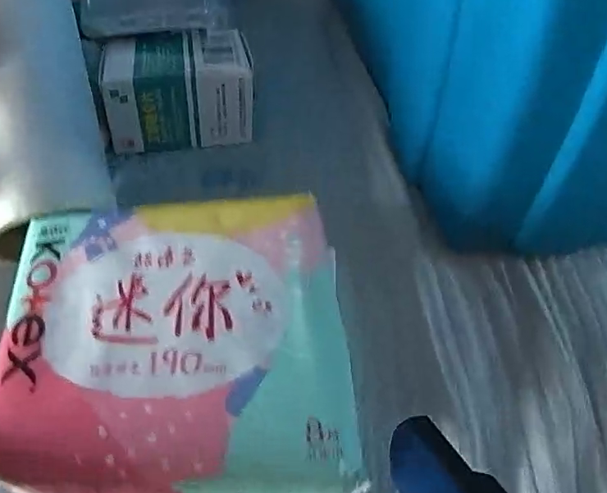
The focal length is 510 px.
What is the distance between the spot at (x=53, y=293) and the spot at (x=332, y=340), measured point to point?
1. 6.3 inches 2. 3.9 inches 3. 2.4 inches
Answer: 3
Could you check which is nearer to the camera, the spot at (x=231, y=132) or the spot at (x=577, y=450)?
1. the spot at (x=577, y=450) 2. the spot at (x=231, y=132)
Answer: 1
What is the direct line distance between the spot at (x=231, y=132) and the spot at (x=499, y=266)?
1. 4.3 inches 2. 6.2 inches
Answer: 1
Depth reading at the spot at (x=458, y=379)?
1. 1.5 inches 2. 5.8 inches 3. 2.9 inches 4. 11.5 inches
Answer: 2
Which lies at the greater depth: the spot at (x=399, y=99) or the spot at (x=332, y=340)?
1. the spot at (x=399, y=99) 2. the spot at (x=332, y=340)
Answer: 1
Report the depth value at the spot at (x=499, y=266).
1. 4.9 inches 2. 6.8 inches
Answer: 2
Along the viewing direction, how far away is the spot at (x=53, y=293)?
1. 8.3 inches 2. 2.0 inches 3. 4.0 inches
Answer: 3
What's the straight distance from the spot at (x=458, y=379) over to the spot at (x=577, y=450)?
1. 3.6 inches 2. 2.0 inches 3. 0.6 inches 4. 1.1 inches
Answer: 2
